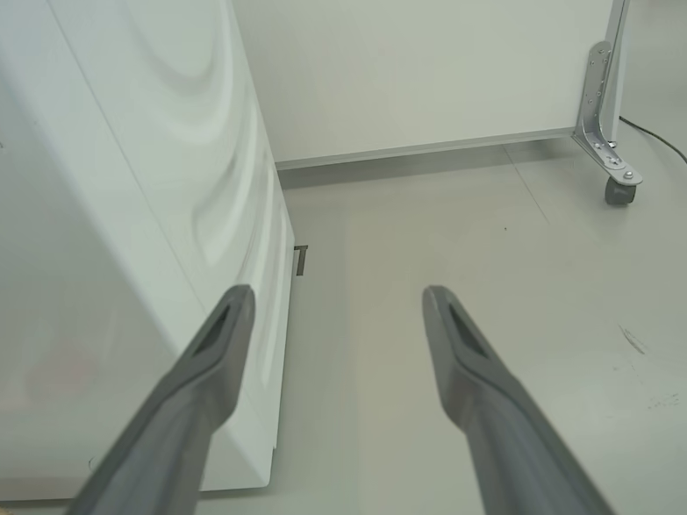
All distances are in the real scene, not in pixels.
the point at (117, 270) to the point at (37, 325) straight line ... 7.9 cm
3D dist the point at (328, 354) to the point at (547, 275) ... 35.8 cm
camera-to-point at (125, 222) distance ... 23.9 cm
